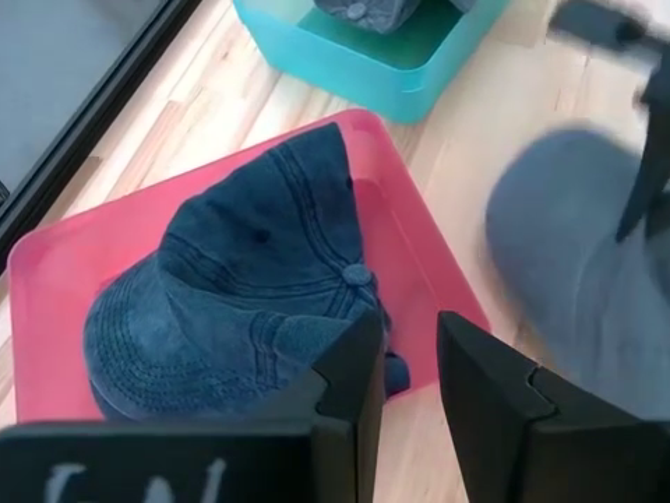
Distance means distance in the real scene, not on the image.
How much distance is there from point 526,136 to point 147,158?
12.58 inches

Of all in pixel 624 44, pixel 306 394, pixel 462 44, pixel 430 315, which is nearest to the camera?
pixel 306 394

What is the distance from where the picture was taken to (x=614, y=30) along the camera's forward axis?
197 mm

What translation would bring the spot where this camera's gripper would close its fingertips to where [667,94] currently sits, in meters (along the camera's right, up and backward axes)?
(0.129, 0.090, -0.081)

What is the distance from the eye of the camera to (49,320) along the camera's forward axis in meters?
0.295

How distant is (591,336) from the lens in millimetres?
271

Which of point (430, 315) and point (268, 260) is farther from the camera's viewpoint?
point (430, 315)

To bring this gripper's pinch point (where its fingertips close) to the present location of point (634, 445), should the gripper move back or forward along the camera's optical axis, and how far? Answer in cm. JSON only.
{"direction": "back", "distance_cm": 7.2}

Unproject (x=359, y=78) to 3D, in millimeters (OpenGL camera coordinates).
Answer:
(19, 133, -349)

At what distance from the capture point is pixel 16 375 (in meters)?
0.256

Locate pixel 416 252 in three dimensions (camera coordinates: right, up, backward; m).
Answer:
(0.059, -0.001, -0.322)

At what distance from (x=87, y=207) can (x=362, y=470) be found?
0.390m

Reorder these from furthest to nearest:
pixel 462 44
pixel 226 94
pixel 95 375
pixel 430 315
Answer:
1. pixel 226 94
2. pixel 462 44
3. pixel 430 315
4. pixel 95 375

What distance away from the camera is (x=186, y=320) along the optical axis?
8.54 inches

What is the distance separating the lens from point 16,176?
1518 millimetres

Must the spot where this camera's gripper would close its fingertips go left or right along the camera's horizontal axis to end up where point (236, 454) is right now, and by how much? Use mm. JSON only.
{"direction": "left", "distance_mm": 27}

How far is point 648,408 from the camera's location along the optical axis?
25.1cm

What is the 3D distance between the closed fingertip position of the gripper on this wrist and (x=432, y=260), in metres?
0.203

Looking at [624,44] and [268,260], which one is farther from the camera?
[268,260]

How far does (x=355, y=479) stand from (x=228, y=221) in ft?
0.692

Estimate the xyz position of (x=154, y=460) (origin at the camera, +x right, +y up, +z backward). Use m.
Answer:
(-0.014, -0.016, -0.036)

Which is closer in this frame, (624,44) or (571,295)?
(624,44)

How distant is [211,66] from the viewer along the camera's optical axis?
440 mm

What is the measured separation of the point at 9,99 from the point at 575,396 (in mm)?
2085

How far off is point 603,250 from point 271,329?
0.696ft

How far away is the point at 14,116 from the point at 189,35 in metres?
1.543

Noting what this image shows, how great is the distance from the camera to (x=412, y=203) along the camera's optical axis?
28.7 centimetres
